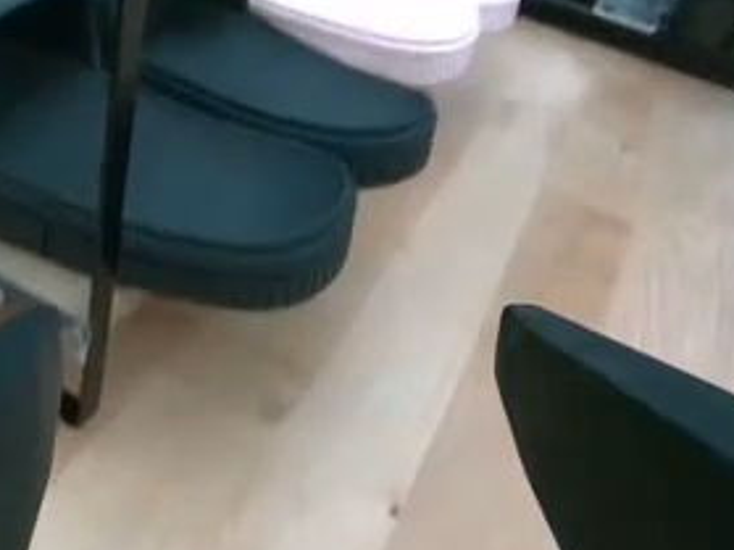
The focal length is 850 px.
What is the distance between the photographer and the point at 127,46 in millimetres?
198

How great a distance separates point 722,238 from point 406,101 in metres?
0.236

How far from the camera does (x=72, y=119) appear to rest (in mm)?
267

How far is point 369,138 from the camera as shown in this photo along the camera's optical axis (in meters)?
0.312

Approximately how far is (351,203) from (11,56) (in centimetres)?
12.2

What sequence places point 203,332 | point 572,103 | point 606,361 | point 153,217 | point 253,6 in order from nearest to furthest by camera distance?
1. point 606,361
2. point 153,217
3. point 203,332
4. point 253,6
5. point 572,103

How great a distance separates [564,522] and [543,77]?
558 mm

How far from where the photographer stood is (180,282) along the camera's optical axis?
0.246 metres

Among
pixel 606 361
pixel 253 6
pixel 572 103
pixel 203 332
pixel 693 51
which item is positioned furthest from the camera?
pixel 693 51

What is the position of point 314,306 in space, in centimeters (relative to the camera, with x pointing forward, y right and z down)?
(35.2, -2.3, 1.3)

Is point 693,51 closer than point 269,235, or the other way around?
point 269,235

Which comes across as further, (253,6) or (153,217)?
(253,6)

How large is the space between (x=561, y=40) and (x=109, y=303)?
1.745 ft

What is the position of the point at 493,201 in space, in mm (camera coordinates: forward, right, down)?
(460, 63, -39)

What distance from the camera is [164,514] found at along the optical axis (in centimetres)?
25.4

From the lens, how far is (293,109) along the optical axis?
31.7cm

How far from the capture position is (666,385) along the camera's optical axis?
0.088 m

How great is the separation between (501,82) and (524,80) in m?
0.024

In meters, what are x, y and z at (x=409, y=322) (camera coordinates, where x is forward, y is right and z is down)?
(0.361, 0.015, 0.019)

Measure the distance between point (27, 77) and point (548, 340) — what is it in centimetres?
22.8

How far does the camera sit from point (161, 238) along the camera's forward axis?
0.242 metres

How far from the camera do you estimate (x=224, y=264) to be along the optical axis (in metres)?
0.244
